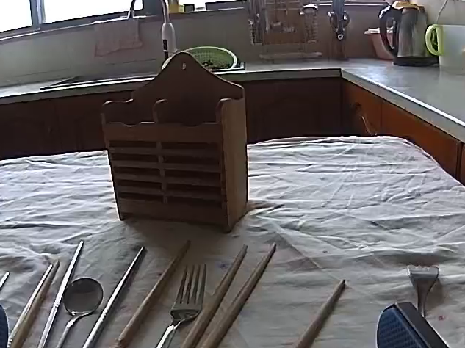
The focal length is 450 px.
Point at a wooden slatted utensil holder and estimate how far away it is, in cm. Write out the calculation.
Location: (177, 157)
Endpoints: (173, 54), (176, 222)
Apparent span = sqrt((176 - 173)^2 + (222 - 54)^2) = 168 px
Actual span ≈ 19.5 cm
Depth = focal length * actual span / apparent span = 450 * 19.5 / 168 = 52.2 cm
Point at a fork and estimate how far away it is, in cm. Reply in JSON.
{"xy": [184, 303], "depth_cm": 35.5}
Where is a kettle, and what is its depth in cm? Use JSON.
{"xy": [405, 31], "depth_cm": 149.9}
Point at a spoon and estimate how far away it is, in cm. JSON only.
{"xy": [82, 294], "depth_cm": 35.4}
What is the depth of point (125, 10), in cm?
228.9
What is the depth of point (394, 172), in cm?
59.6
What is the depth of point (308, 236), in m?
0.444
